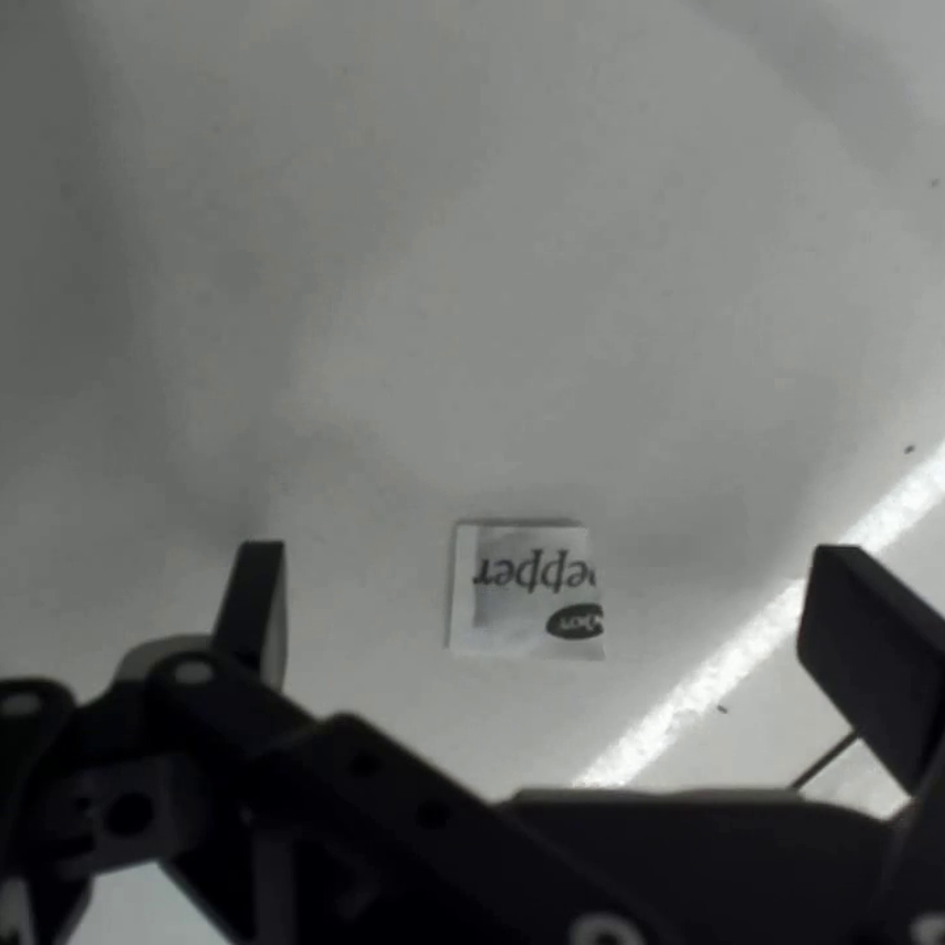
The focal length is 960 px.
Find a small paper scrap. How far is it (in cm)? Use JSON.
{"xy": [526, 612], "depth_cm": 17.6}
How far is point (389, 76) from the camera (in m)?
0.158
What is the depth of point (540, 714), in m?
0.181
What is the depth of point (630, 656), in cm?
17.8
